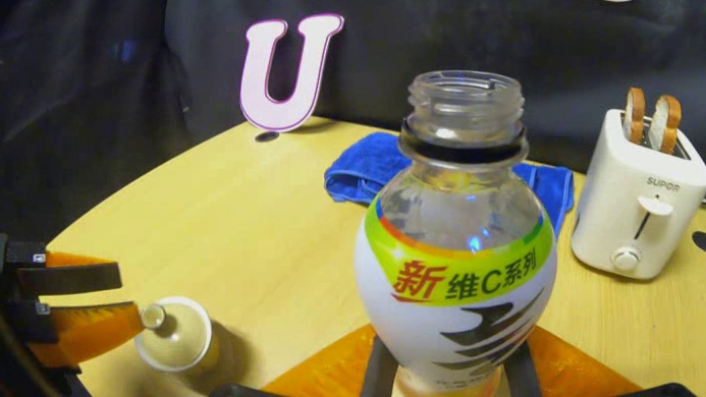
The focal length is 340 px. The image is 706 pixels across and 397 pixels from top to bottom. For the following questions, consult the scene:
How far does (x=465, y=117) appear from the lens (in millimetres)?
69

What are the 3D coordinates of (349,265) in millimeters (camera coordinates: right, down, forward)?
(-6, 84, 362)

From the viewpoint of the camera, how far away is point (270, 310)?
1.053 ft

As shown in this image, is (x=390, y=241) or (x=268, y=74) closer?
(x=390, y=241)

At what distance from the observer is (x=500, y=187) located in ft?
0.252

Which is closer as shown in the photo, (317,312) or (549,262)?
(549,262)

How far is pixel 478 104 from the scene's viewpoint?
0.219ft

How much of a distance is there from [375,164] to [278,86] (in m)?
0.450

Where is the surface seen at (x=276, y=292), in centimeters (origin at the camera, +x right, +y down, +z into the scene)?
(-8.9, 11.4, 34.1)

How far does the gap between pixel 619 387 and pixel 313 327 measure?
0.903ft

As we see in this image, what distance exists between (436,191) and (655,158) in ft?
0.973

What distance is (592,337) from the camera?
228 mm

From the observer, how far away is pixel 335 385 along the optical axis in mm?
97

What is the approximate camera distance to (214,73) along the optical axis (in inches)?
33.17

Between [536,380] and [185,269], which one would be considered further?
[185,269]

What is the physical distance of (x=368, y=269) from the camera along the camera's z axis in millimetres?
89

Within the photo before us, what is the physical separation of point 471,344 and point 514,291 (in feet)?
0.077
